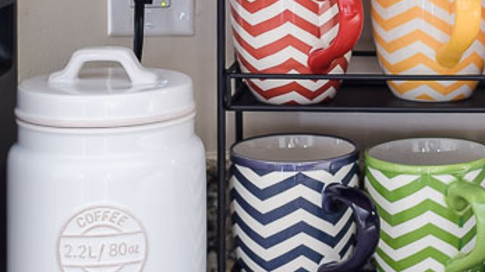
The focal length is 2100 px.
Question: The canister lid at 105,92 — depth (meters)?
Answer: Roughly 1.43m.

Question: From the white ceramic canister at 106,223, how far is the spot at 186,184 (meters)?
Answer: Roughly 0.07m.

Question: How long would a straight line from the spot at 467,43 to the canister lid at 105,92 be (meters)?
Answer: Roughly 0.27m.

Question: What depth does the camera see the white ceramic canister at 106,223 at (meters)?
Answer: Roughly 1.42m.

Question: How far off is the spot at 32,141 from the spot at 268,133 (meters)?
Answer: Roughly 0.25m.

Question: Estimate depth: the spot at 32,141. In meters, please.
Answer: Roughly 1.44m.

